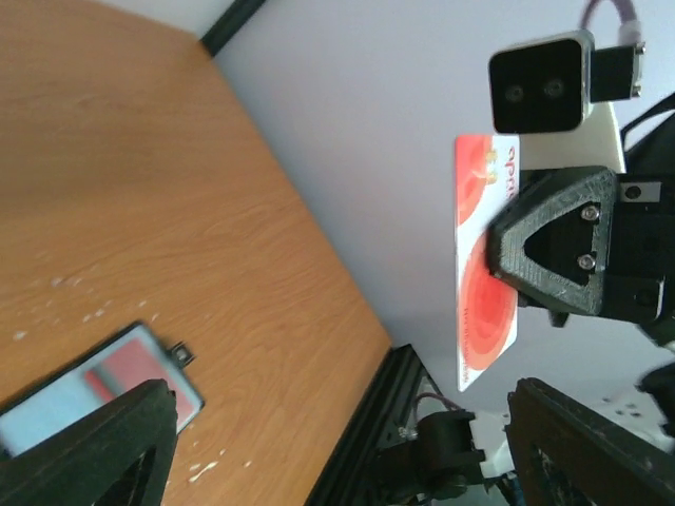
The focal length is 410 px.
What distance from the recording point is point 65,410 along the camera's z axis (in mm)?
299

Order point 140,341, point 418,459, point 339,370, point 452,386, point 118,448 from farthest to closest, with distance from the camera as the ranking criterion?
1. point 452,386
2. point 339,370
3. point 418,459
4. point 140,341
5. point 118,448

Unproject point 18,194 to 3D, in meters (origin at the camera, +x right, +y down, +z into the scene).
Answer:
(-0.282, -0.053, 0.364)

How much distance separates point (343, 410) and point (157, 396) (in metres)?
0.518

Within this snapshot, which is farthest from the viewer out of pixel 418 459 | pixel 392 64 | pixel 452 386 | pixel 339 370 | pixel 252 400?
pixel 452 386

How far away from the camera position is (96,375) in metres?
0.329

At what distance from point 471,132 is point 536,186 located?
1.913 ft

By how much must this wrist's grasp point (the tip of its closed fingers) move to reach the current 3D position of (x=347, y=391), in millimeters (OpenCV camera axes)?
(18, 165, 506)

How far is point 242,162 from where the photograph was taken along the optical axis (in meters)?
0.690

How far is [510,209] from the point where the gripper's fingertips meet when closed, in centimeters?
10.6

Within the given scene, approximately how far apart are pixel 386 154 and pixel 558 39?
0.590 meters

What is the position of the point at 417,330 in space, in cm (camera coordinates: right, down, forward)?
(16.7, 15.3, 83.1)

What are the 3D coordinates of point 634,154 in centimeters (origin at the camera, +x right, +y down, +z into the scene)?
(17.5, -5.8, 23.7)

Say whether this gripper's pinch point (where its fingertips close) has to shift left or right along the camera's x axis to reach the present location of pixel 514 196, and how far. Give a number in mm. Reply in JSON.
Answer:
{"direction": "right", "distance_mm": 70}

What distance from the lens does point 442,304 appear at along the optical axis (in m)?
0.799

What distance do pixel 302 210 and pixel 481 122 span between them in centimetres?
34.9

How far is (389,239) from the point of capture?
0.803 metres

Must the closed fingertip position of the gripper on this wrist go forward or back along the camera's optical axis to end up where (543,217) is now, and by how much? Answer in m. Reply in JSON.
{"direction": "forward", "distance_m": 0.065}

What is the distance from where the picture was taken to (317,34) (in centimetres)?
75.9

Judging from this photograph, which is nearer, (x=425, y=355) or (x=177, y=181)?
(x=177, y=181)

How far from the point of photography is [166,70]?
650mm

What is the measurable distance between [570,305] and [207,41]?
0.857 meters

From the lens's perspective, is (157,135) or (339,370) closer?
(157,135)

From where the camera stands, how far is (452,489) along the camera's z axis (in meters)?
0.467

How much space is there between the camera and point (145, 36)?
2.133 feet

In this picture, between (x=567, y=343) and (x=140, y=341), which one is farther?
(x=567, y=343)

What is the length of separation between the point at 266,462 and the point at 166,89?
0.540m
